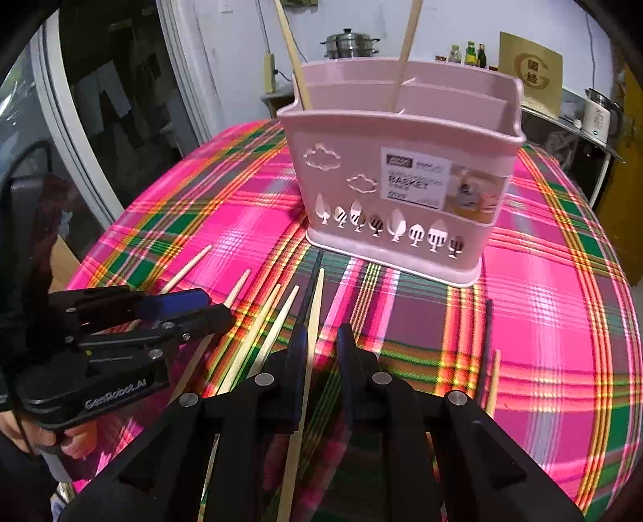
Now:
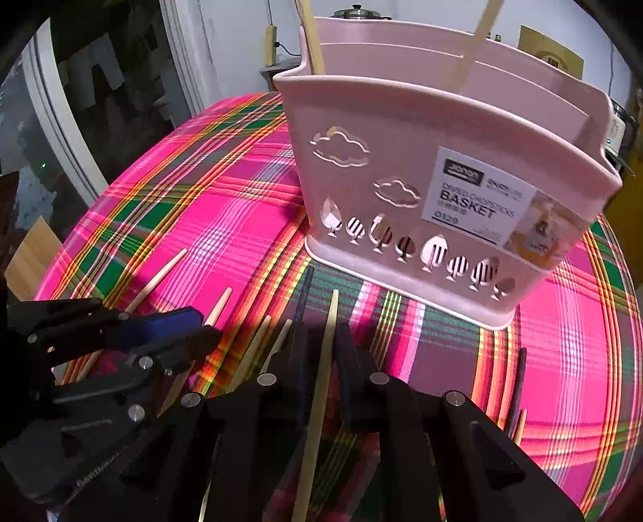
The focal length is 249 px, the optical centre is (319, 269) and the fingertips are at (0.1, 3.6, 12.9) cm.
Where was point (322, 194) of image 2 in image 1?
[314, 193]
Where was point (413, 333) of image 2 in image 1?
[389, 290]
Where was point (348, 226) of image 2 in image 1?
[335, 214]
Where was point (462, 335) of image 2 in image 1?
[432, 291]
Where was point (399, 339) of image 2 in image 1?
[379, 295]
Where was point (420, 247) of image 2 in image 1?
[386, 222]
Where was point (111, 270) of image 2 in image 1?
[142, 267]
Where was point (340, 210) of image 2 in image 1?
[328, 203]
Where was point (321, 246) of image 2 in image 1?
[317, 233]
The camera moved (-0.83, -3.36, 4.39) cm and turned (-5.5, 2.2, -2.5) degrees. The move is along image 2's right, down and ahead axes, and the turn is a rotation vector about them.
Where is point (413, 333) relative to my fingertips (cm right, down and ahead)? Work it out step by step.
In image 1: (389, 290)
Lens distortion: small
With the camera's turn undone = (389, 290) rotated by (5.5, -2.2, 2.5) degrees = (378, 269)
Shift in y = 269 − 333 = -64 px
Pixels from centre = 269 − 269 = 0 px
Depth = (focal length × move down − pixels from centre × move ahead) / shift = (249 × (-3.36) − 0 × 4.39) / (-64) = (-836.64 − 0) / (-64) = -836.64 / (-64) = 13.1 cm
Right of the camera ≈ 5.3 cm
Down from the camera ≈ 3.7 cm
Offset = (right, down, depth) − fingertips = (5.3, 3.7, 13.1) − (0.1, 3.6, 12.9) = (5.2, 0.1, 0.2) cm
Between the fingers? no
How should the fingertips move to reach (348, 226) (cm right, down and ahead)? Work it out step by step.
In image 1: (335, 214)
Lens distortion: small
With the camera's turn undone = (335, 214) rotated by (5.5, -2.2, 2.5) degrees = (329, 189)
Shift in y = 189 − 226 = -37 px
Pixels from centre = 189 − 269 = -80 px
Depth = (focal length × move down − pixels from centre × move ahead) / shift = (249 × (-3.36) − (-80) × 4.39) / (-37) = (-836.64 − (-351.2)) / (-37) = -485.44 / (-37) = 13.1 cm
Right of the camera = (x − centre x) × depth / focal length = (348 − 319) × 13.1 / 249 = 1.5 cm
Down from the camera = (y − centre y) × depth / focal length = (226 − 269) × 13.1 / 249 = -2.3 cm
Offset = (right, down, depth) − fingertips = (1.5, -2.3, 13.1) − (0.1, 3.6, 12.9) = (1.4, -5.9, 0.2) cm
Between the fingers? no
